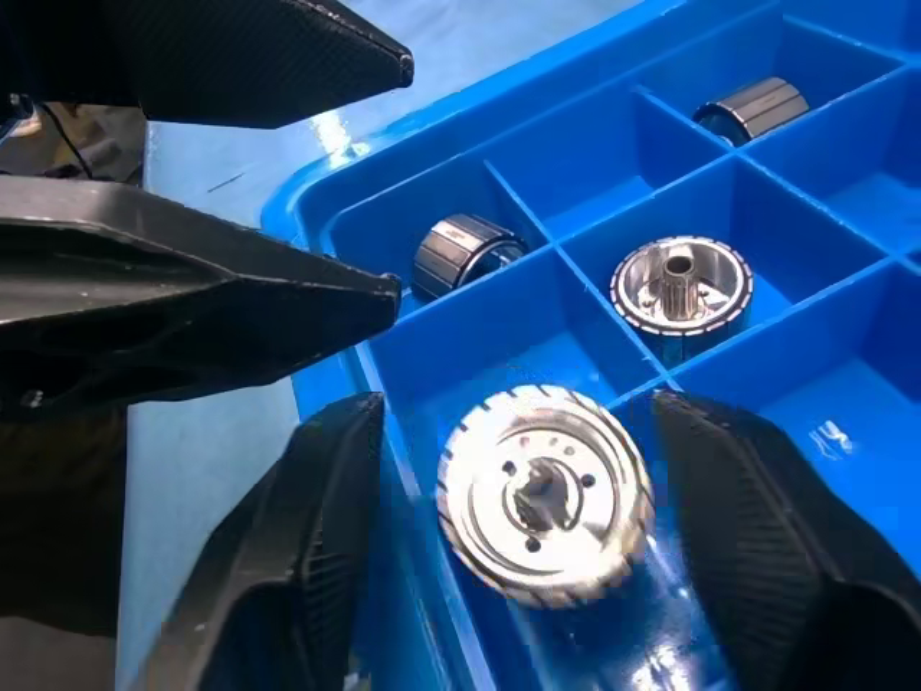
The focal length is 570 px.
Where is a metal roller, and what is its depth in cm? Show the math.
Position in the image: (544, 495)
Edge pixels: (466, 417), (625, 576)
Apparent span = sqrt((625 - 466)^2 + (576 - 417)^2) = 225 px
Physical span ≈ 4.2 cm
Depth = focal length * physical span / apparent span = 570 * 4.2 / 225 = 10.6 cm
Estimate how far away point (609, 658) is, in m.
0.119
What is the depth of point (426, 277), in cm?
18.0
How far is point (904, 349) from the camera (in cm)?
13.7
